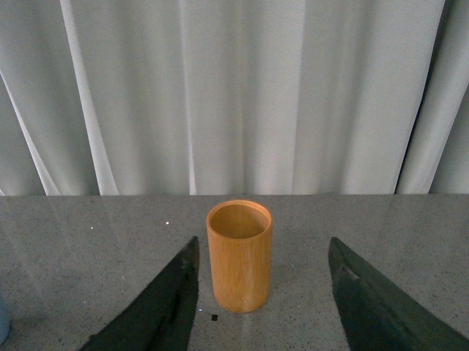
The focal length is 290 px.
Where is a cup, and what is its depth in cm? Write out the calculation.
Pixel: (239, 224)
Edges: (239, 199), (239, 312)
Size in pixels = 312 - 199 = 113 px
Actual size ≈ 15.1 cm
Depth = focal length · actual size / size in pixels = 290 · 15.1 / 113 = 38.8 cm
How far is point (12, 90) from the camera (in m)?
0.513
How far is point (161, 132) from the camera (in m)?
0.617
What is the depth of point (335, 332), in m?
0.369
